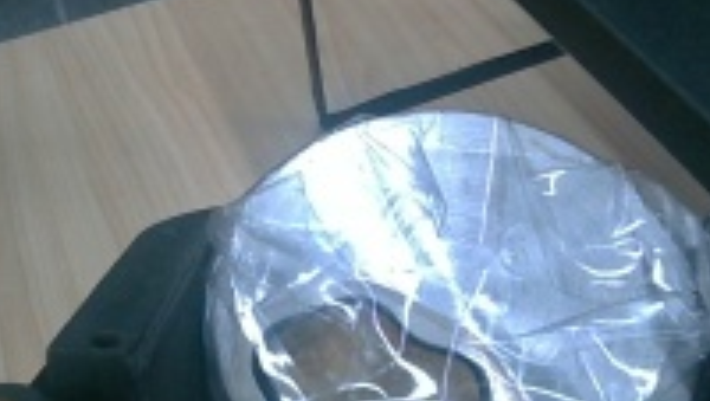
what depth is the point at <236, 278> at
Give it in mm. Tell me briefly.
The camera is separated from the point at <236, 278> by 88 mm.
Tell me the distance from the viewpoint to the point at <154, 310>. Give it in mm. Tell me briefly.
The distance from the camera to the point at <154, 310> is 79 mm.
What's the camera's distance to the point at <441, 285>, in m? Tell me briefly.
Seen from the camera, the point at <441, 285> lies at a depth of 0.086 m.
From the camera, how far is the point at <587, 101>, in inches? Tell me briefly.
In camera coordinates, the point at <587, 101> has a depth of 20.7 in.
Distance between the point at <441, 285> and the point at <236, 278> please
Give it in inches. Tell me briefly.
Straight-line distance, the point at <441, 285> to the point at <236, 278>: 0.9 in.
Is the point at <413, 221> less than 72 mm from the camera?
No
